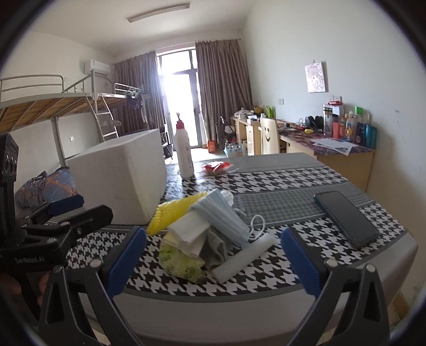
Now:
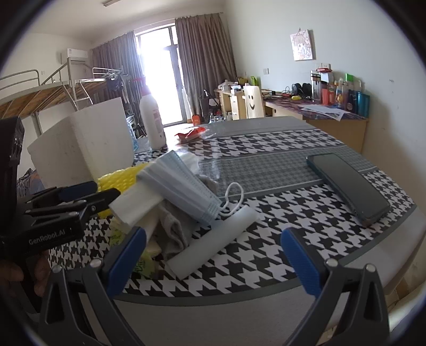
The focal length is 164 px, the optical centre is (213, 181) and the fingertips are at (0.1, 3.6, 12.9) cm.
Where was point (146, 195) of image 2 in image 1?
[199, 221]
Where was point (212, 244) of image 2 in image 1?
[243, 260]
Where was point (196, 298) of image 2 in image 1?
[232, 296]
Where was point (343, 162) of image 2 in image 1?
[344, 198]
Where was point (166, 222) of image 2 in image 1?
[215, 242]
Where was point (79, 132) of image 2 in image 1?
[130, 160]
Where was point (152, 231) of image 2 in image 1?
[201, 248]
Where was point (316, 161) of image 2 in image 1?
[321, 198]
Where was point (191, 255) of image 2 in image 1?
[229, 266]
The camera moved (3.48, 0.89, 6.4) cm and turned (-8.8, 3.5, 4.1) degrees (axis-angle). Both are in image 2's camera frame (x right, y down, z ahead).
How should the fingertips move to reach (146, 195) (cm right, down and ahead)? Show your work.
In image 1: (199, 221)
Lens distortion: too large to triangulate
Depth ≈ 14.5 cm
Right of the camera ≈ -6.3 cm
Down from the camera ≈ 1.3 cm
Offset = (right, down, depth) − fingertips = (-6.3, 1.3, 14.5) − (0.1, 3.6, 12.9) = (-6.4, -2.3, 1.6) cm
Between the fingers? no
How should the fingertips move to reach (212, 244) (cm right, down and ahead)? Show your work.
In image 1: (243, 260)
Lens distortion: too large to triangulate
Depth ≈ 14.4 cm
Right of the camera ≈ -0.1 cm
Down from the camera ≈ 5.9 cm
Offset = (right, down, depth) − fingertips = (-0.1, 5.9, 14.4) − (0.1, 3.6, 12.9) = (-0.2, 2.3, 1.5) cm
Between the fingers? no
